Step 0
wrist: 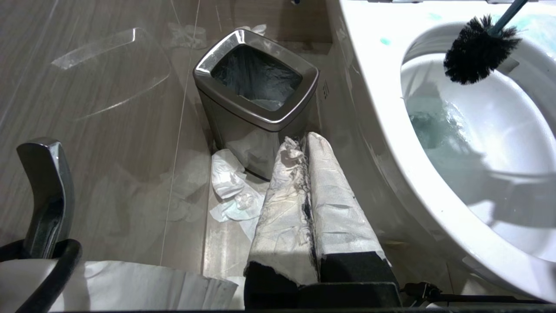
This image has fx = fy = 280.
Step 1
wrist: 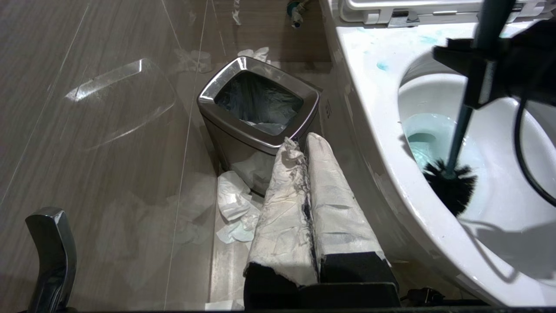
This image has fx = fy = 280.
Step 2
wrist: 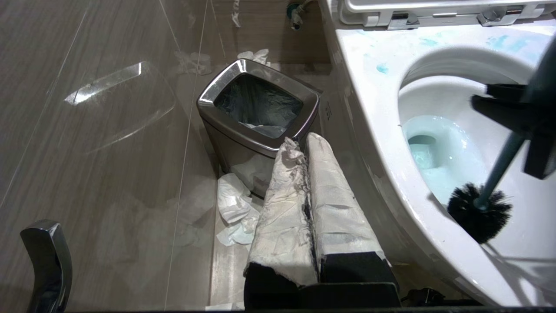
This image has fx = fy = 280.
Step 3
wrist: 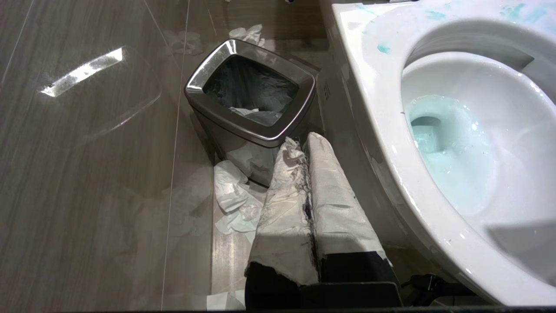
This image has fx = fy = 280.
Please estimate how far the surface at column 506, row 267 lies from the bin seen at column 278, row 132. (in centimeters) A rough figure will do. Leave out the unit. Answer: 38
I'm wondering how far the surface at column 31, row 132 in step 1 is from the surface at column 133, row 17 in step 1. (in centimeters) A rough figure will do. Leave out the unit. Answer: 26
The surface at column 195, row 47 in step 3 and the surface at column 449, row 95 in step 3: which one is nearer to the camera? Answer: surface at column 449, row 95 in step 3
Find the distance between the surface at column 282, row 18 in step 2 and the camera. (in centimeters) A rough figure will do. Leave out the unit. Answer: 92
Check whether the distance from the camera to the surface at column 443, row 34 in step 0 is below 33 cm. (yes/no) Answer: no
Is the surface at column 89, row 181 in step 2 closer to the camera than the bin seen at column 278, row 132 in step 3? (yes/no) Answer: yes
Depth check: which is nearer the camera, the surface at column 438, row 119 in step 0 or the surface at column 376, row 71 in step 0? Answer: surface at column 376, row 71 in step 0
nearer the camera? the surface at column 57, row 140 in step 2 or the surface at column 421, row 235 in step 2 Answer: surface at column 57, row 140 in step 2
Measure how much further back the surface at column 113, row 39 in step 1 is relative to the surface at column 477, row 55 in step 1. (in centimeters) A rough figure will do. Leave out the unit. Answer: 7
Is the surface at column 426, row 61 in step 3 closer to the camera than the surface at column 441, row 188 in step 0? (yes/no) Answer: no
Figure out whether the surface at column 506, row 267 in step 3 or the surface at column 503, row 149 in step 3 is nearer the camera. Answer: surface at column 506, row 267 in step 3
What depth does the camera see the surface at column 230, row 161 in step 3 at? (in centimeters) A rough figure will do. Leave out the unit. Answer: 77
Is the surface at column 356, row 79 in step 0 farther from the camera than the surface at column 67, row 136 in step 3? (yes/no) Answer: yes
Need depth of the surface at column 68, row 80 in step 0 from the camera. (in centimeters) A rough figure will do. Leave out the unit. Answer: 26
